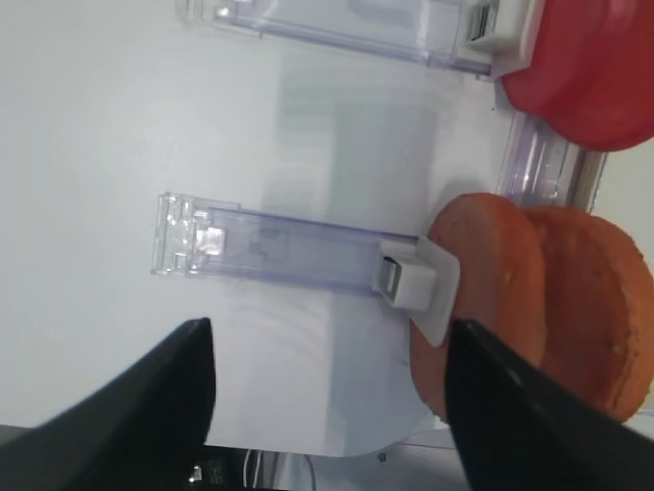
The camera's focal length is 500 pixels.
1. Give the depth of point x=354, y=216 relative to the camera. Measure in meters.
0.250 m or so.
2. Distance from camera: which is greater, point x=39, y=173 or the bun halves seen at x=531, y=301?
It would be point x=39, y=173.
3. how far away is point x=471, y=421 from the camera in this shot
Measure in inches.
About 4.0 in.
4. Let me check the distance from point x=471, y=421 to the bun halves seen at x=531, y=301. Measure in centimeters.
Looks like 7.3 cm.
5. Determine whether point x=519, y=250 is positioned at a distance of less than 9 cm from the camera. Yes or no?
No
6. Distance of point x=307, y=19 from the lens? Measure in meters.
I'd say 0.230 m.
